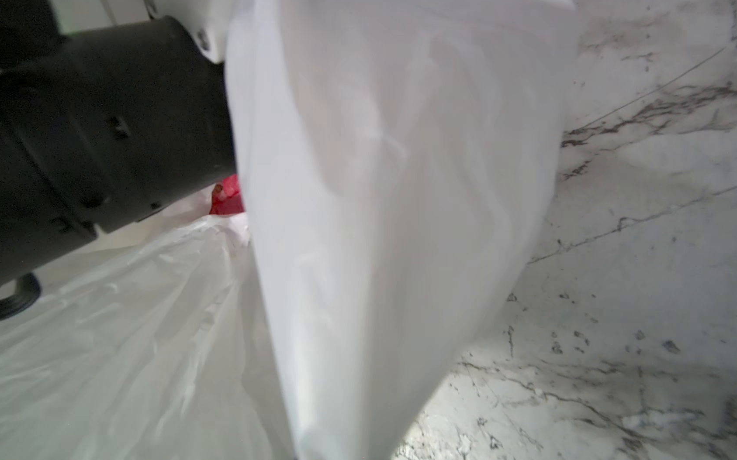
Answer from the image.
- Quick check: how far is the surface at (636, 2) from the surface at (630, 253)?
Options: 65 mm | 116 mm
- 116 mm
- Quick check: how far is the surface at (576, 358) from the surface at (683, 414)?
Options: 24 mm | 77 mm | 52 mm | 35 mm
- 35 mm
- Quick check: how far is the surface at (594, 19) from the surface at (632, 450)?
Options: 189 mm | 346 mm
- 189 mm
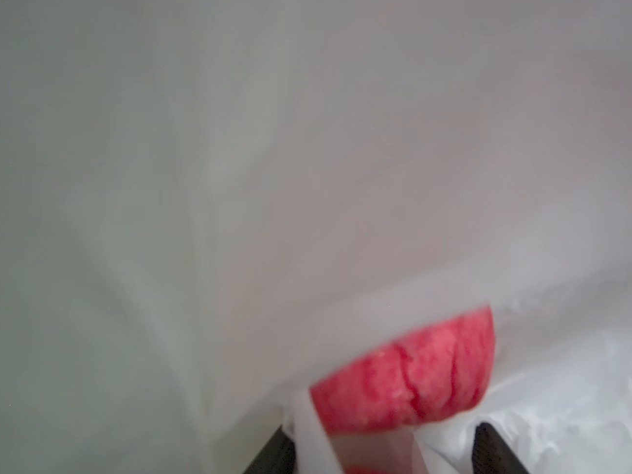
- Quick check: how far is the surface at (302, 50) from the surface at (147, 53)?
Options: 51 mm | 75 mm | 34 mm
- 75 mm
- Quick check: how far is the surface at (103, 302) from the surface at (33, 383)?
Options: 178 mm | 70 mm | 112 mm | 44 mm
- 44 mm
- Quick check: how far is the surface at (135, 9) from the surface at (71, 78)?
Options: 21 mm | 44 mm
- 44 mm
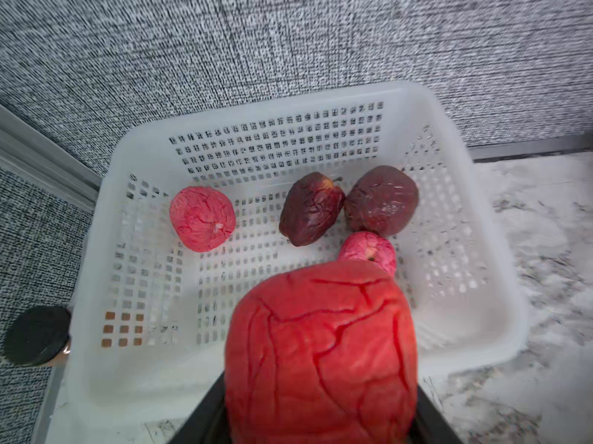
- Quick check: how far is the surface at (158, 174) from the surface at (96, 294)?
Options: 138 mm | 71 mm
- 138 mm
- Quick check: how far is the surface at (496, 133) from the surface at (536, 320)?
Options: 246 mm | 345 mm | 483 mm
- 246 mm
- Quick check: how far is the surface at (500, 274) from the surface at (197, 326)?
Options: 300 mm | 183 mm
- 300 mm
